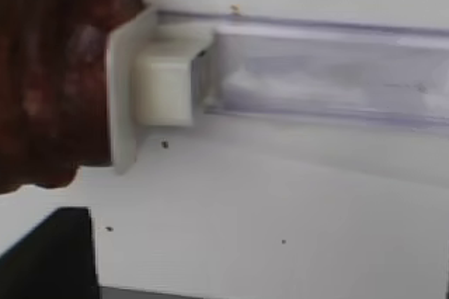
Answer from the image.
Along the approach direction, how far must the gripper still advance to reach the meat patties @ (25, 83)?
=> About 6.3 centimetres, forward only.
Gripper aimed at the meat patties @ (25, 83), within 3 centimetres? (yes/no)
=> no
